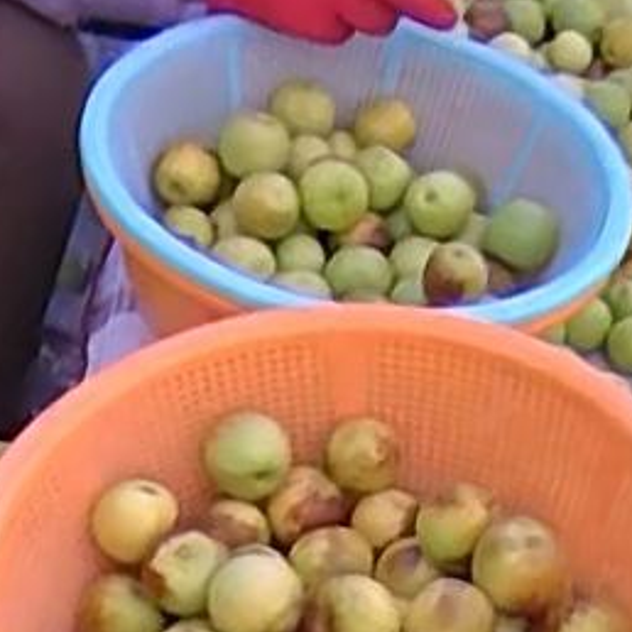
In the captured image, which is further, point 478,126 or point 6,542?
point 478,126

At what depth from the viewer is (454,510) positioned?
57.4cm

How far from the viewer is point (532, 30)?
3.570 ft

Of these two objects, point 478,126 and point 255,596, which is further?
point 478,126

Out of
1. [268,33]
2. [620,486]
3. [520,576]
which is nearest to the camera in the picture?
[520,576]

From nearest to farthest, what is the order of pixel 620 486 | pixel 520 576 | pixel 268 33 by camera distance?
pixel 520 576 < pixel 620 486 < pixel 268 33

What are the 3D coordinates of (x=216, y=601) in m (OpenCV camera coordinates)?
(-0.038, 0.108, 0.562)

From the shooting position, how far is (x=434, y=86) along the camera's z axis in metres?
0.863

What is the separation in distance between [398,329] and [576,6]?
1.657 feet

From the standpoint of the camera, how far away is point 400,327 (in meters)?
0.632

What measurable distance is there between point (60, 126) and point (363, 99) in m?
0.184

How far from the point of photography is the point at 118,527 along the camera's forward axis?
0.588 m

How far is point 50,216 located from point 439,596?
46.7cm

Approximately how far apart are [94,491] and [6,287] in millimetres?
361

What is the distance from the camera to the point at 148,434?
2.031 feet

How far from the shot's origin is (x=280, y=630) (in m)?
0.554

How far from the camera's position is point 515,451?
25.16 inches

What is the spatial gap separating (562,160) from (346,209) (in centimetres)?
14.0

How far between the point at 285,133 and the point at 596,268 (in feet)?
0.694

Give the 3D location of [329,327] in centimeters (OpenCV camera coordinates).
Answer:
(0.6, 0.5, 64.0)

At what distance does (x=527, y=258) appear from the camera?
2.631 ft

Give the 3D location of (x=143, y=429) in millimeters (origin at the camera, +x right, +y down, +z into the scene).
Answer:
(-72, 47, 619)

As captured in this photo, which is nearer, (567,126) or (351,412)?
(351,412)
